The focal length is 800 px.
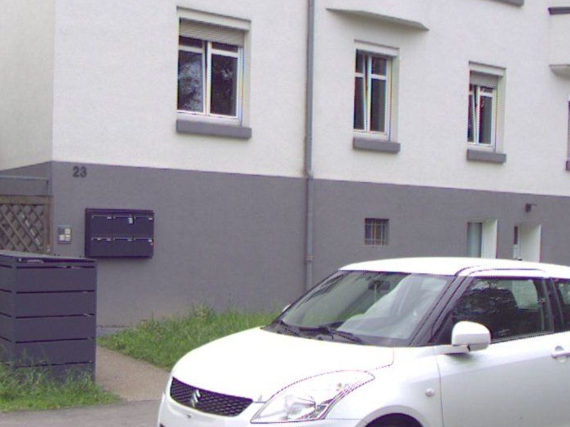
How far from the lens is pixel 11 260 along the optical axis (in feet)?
41.9

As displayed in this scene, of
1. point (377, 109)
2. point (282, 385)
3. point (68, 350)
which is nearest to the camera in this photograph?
point (282, 385)

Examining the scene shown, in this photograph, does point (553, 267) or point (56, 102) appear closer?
point (56, 102)

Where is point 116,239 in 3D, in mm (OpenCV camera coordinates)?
(-2642, 382, 12273)

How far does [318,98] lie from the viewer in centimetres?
1520

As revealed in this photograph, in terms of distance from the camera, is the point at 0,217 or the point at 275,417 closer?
the point at 275,417

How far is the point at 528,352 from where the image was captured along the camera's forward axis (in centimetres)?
647

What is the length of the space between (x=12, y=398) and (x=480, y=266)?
13.3m

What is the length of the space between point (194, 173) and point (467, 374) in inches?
358

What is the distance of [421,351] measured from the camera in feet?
16.0

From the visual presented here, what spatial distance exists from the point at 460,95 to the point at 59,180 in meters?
9.30

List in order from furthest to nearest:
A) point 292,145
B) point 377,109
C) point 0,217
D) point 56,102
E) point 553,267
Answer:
point 553,267 > point 377,109 > point 292,145 > point 56,102 > point 0,217

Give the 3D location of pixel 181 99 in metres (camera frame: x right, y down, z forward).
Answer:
(-2.37, -2.47, 18.15)

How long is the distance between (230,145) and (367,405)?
31.7ft

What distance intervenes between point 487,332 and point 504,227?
43.1 ft

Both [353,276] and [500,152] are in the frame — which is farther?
[500,152]

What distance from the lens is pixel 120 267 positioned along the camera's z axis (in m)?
12.4

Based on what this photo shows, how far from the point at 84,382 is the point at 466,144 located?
12.6 m

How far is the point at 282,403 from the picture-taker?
455 centimetres

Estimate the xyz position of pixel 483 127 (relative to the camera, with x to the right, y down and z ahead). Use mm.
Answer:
(4270, -1799, 18676)

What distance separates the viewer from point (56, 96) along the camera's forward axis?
1189 centimetres

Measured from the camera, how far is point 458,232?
17486mm

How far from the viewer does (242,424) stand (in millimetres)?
4432
